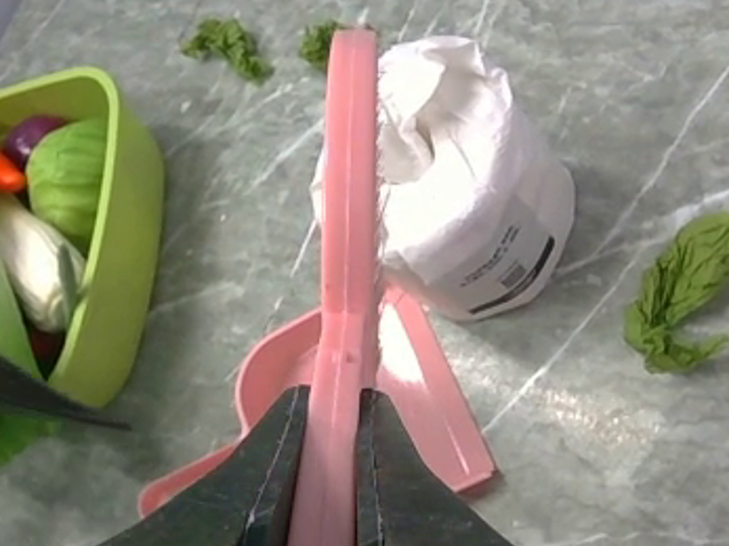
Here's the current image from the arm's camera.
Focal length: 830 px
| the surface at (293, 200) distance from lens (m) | 0.582 |
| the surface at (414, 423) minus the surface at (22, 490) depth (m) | -0.150 |
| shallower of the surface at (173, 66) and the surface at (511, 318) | surface at (511, 318) |
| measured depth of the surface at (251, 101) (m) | 0.640 |
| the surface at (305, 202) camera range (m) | 0.575 |
